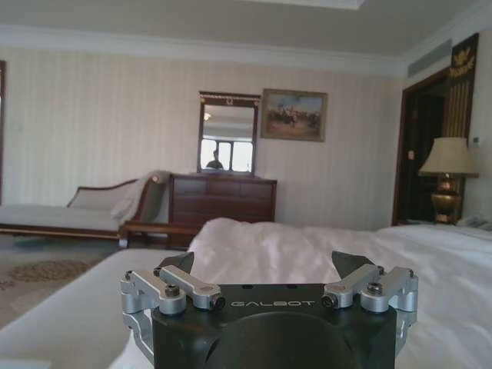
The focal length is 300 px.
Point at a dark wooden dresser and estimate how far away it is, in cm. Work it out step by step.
Pixel: (201, 197)
Edge pixels: (170, 198), (274, 202)
Span in pixels = sqrt((274 - 170)^2 + (202 - 198)^2) = 104 px
True span: about 113.0 cm
Distance = focal length * true span / span in pixels = 300 * 113.0 / 104 = 326.0 cm
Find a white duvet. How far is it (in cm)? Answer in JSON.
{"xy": [450, 257], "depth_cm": 114.1}
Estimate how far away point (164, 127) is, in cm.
372.0
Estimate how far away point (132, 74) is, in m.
3.676
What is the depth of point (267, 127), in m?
3.767
